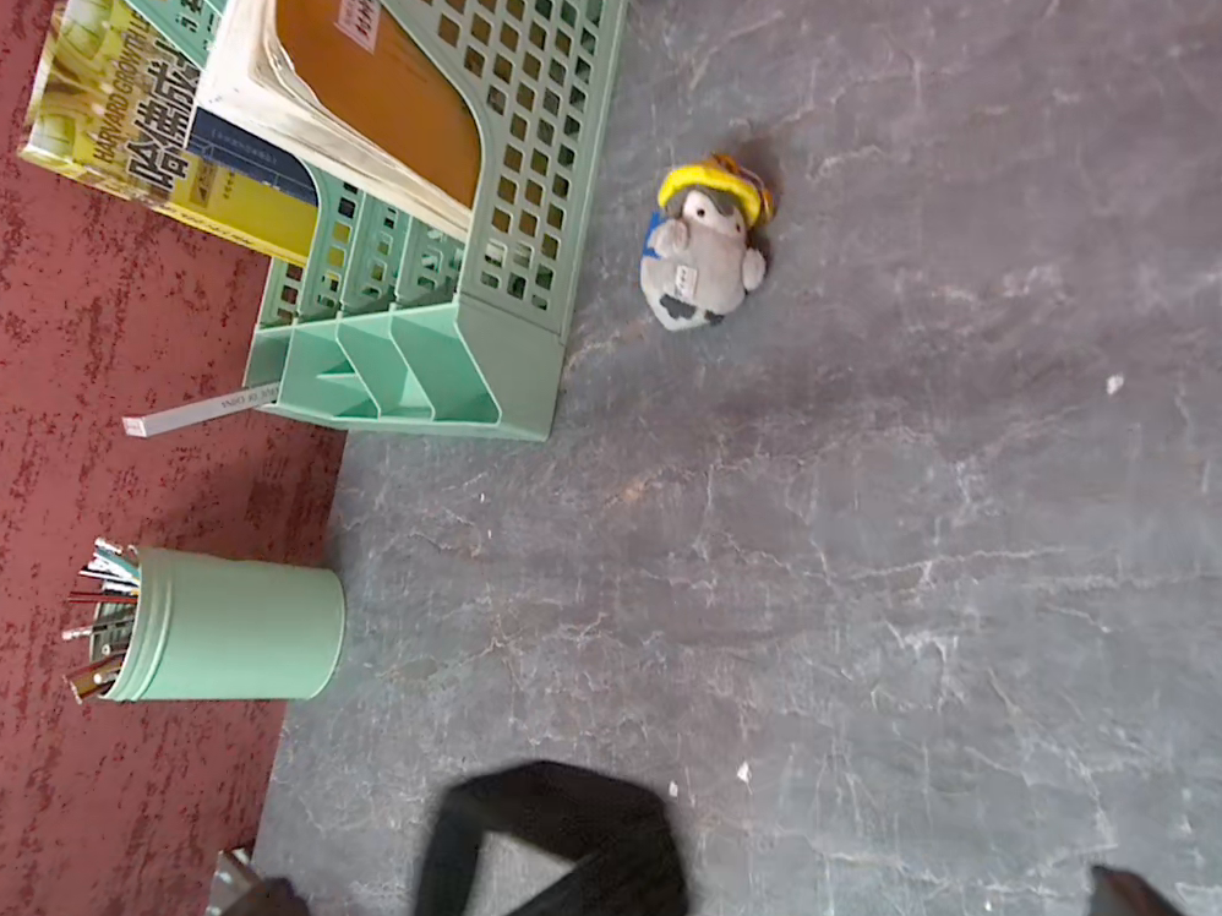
Depth reading at the small plush toy?

approx. 43.9 cm

Set the gripper width for the small plush toy: how wide is it?

approx. 6.5 cm

